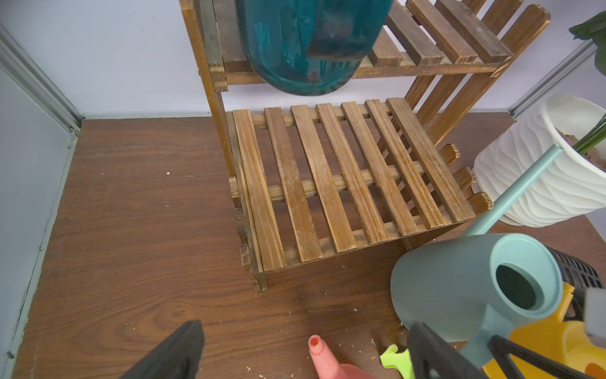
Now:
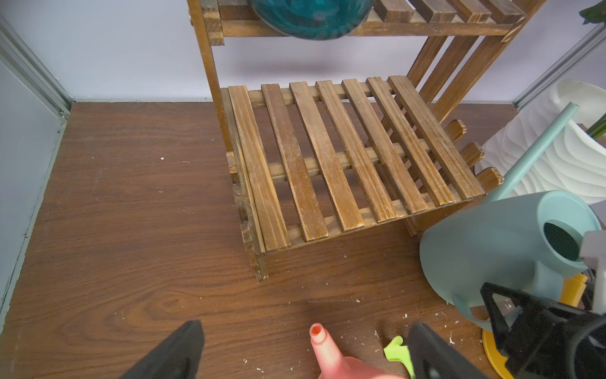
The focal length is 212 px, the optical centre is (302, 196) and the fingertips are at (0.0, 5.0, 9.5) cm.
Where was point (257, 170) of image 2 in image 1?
[257, 193]
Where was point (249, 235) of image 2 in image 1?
[248, 258]
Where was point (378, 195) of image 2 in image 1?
[371, 218]
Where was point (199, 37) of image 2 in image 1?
[206, 85]
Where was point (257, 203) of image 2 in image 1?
[256, 225]
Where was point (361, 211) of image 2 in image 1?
[354, 233]
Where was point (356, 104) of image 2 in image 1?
[354, 127]
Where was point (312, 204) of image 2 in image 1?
[308, 226]
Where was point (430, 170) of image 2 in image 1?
[423, 193]
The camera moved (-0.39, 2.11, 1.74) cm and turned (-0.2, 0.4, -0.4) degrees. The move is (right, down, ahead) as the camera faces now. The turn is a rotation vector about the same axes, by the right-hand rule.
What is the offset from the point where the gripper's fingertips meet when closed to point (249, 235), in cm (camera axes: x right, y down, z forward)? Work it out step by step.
In image 1: (248, 258)
Lens distortion: small, but non-square pixels can throw off triangulation
Depth ≈ 20.1 cm
Right of the camera ≈ -5.0 cm
Down from the camera ≈ 3.4 cm
From the fingertips = (right, down, depth) - fingertips = (-5.0, 3.4, 20.1) - (0.0, 5.0, 9.5) = (-5.0, -1.6, 10.6) cm
Would closing now pinch that exact spot? no
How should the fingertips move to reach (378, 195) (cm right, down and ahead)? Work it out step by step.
In image 1: (371, 218)
Lens distortion: small, but non-square pixels can throw off triangulation
Depth ≈ 23.0 cm
Right of the camera = (x - centre x) * depth / focal length = (378 - 302) * 23.0 / 212 = 8.2 cm
Down from the camera = (y - centre y) * depth / focal length = (195 - 196) * 23.0 / 212 = -0.1 cm
From the fingertips = (right, down, depth) - fingertips = (8.2, -0.1, 23.0) - (0.0, 5.0, 9.5) = (8.2, -5.1, 13.5) cm
Would closing now pinch that exact spot? no
